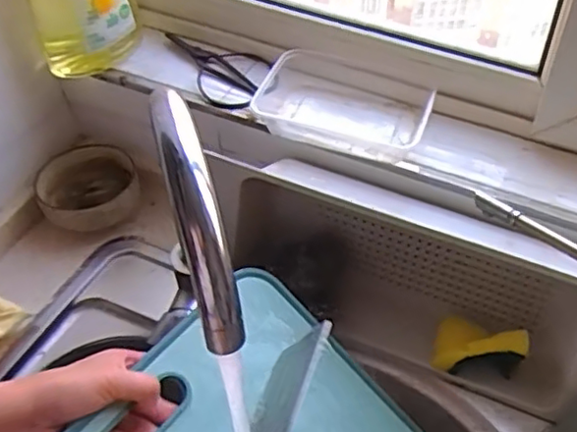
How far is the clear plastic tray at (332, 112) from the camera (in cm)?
66.3
